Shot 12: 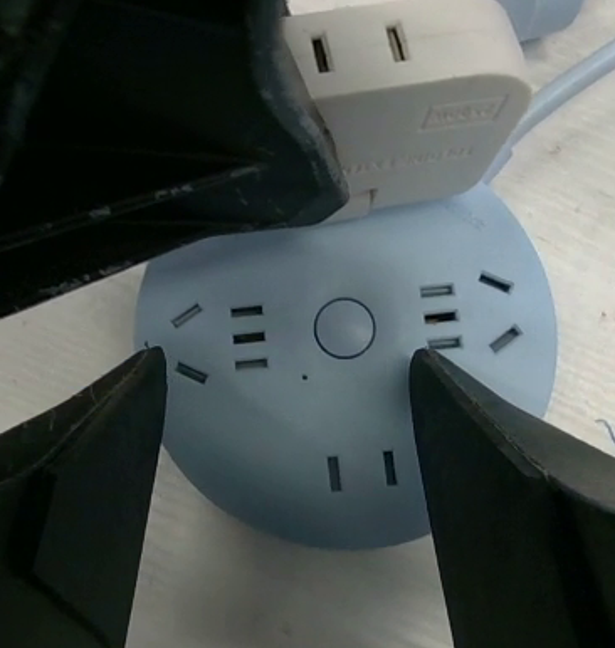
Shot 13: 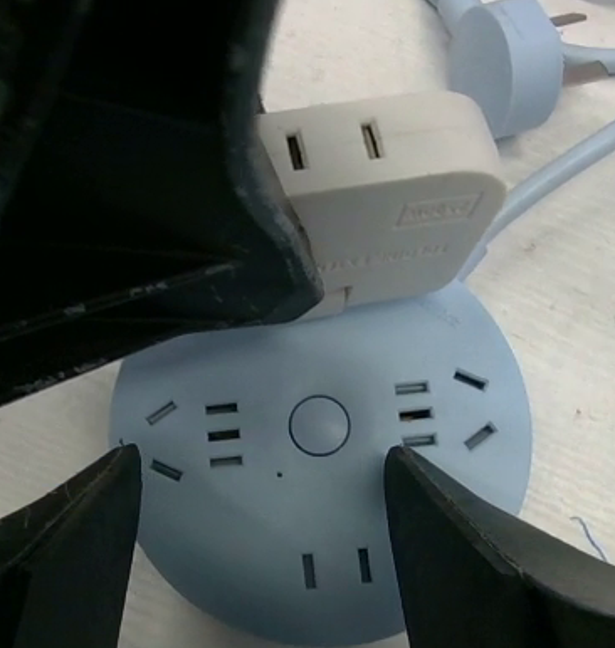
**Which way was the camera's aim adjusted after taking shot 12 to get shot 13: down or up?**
up

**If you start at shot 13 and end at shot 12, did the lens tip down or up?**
down

